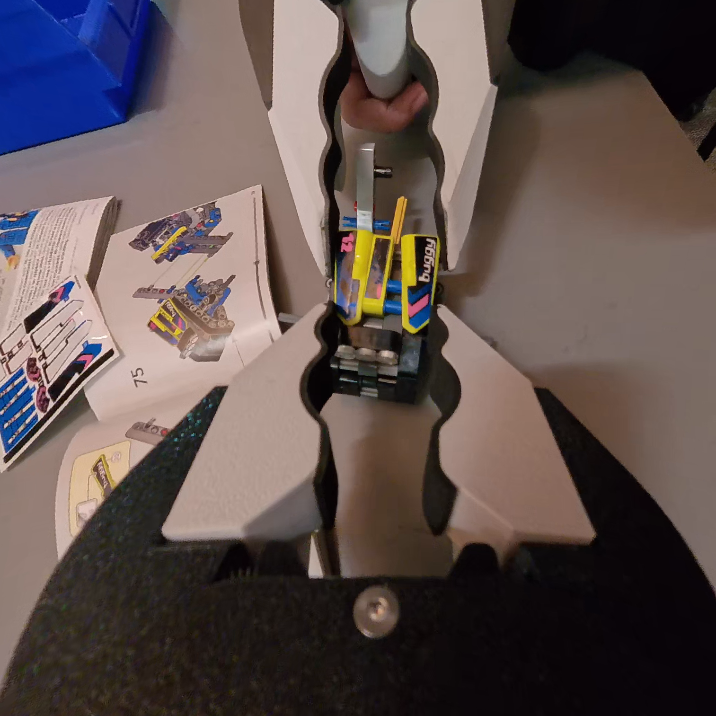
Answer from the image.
- what depth is the blue bin located at <14, 32> at
Answer in a sentence.
- Relative to the camera, the blue bin located at <14, 32> sits at a depth of 0.241 metres.
- What's the camera depth reading for the grey table located at <614, 337>? Answer in a sentence.
- The grey table located at <614, 337> has a depth from the camera of 0.164 metres.
- From the camera's point of view, is the open instruction booklet located at <191, 288> more than 0.27 metres away? Yes or no?
- no
- How far back from the lens is the small toy-brick buggy assembly located at <383, 278>? Answer in a sentence.
- Measured from the camera, the small toy-brick buggy assembly located at <383, 278> is 0.145 metres away.
- Tell me how far into the scene the sticker sheet located at <39, 362> sits, measured from the camera. Answer in a sentence.
- The sticker sheet located at <39, 362> appears at a camera distance of 0.219 metres.
- Estimate depth: the spot at <270, 222>. Answer in a sentence.
- The spot at <270, 222> lies at roughly 0.234 metres from the camera.
- nearer the camera? the spot at <285, 346> or the spot at <524, 250>
Answer in a sentence.
- Looking at the spot at <285, 346> and the spot at <524, 250>, the camera sits closer to the spot at <285, 346>.
- I'd like to know which is nearer the camera: the spot at <28, 414> or the spot at <614, 475>. Answer in a sentence.
- Of the spot at <28, 414> and the spot at <614, 475>, nearest the camera position is the spot at <614, 475>.
